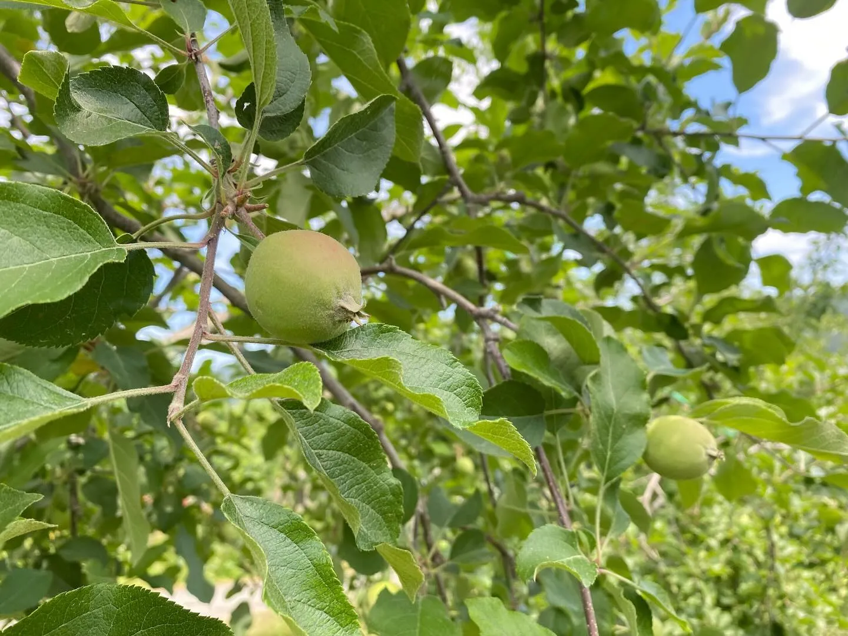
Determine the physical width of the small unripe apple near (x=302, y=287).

My estimate is 4 centimeters.

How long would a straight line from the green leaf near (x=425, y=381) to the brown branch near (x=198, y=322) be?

Estimated: 7 centimeters.

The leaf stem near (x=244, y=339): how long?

Approximately 3 centimeters.

